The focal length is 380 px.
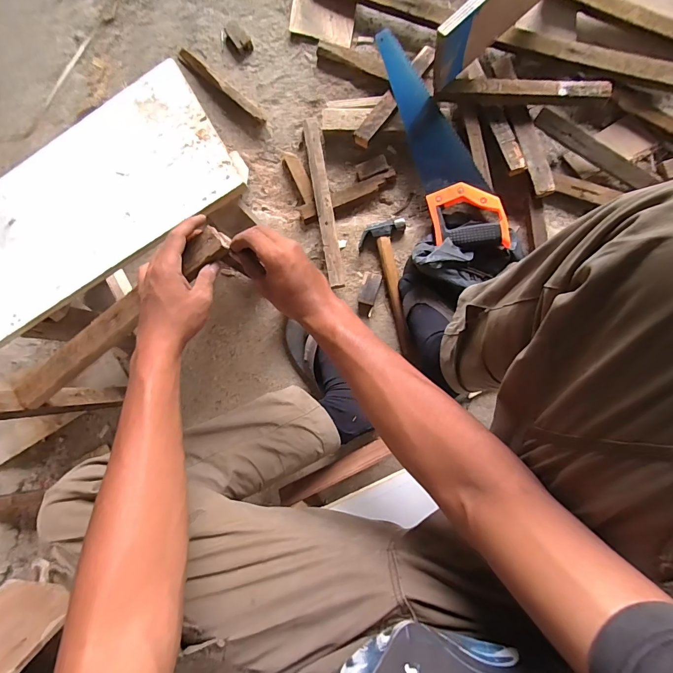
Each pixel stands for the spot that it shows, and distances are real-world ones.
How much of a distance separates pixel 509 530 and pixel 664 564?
0.091m

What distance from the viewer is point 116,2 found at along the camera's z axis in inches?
32.44

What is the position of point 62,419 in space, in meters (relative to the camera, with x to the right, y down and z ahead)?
(-0.562, 0.170, 0.775)

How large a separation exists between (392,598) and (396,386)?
19.6 cm

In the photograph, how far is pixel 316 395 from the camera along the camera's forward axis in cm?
70.2

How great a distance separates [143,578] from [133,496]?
5.9 cm

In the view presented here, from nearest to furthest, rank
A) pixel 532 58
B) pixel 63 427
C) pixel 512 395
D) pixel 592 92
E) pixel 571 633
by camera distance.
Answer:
pixel 571 633 < pixel 512 395 < pixel 592 92 < pixel 532 58 < pixel 63 427

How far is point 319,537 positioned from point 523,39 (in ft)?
2.876

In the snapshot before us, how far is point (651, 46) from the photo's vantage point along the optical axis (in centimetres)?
63.4

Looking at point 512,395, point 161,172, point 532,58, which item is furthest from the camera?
point 532,58

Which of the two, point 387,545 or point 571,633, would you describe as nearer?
point 571,633

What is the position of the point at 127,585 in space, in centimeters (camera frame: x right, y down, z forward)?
(-14.9, 17.7, 26.9)

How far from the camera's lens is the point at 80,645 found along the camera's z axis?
0.242 m

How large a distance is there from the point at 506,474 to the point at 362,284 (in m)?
0.473

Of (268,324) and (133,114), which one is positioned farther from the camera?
(268,324)

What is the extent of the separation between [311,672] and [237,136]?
2.797 ft

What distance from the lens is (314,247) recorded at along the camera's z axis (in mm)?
735

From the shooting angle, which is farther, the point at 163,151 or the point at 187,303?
the point at 163,151

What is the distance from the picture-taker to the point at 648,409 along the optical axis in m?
0.217

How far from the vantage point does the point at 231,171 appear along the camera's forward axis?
490mm

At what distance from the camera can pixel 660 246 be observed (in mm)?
200

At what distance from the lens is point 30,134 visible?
0.796 m

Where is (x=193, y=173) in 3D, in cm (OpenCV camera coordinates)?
(-18.8, -21.4, 49.5)
